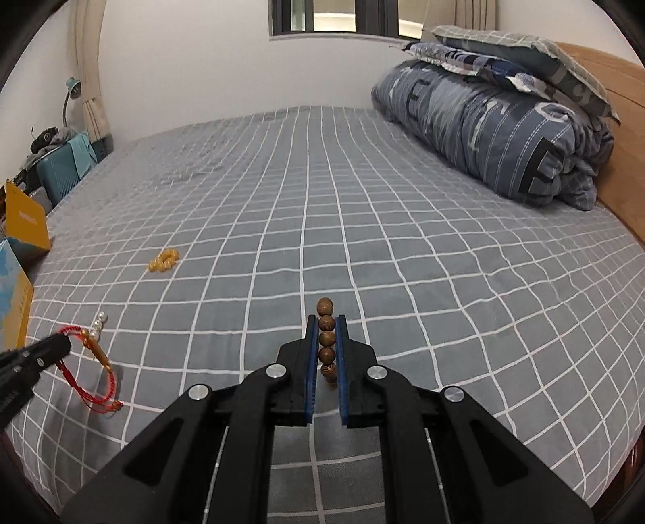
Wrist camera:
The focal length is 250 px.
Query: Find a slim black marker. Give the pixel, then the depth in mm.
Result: Not visible.
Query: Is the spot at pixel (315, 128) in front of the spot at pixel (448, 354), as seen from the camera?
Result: No.
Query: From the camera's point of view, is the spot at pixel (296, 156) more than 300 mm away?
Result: Yes.
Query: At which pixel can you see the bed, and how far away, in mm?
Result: (403, 242), 284 mm
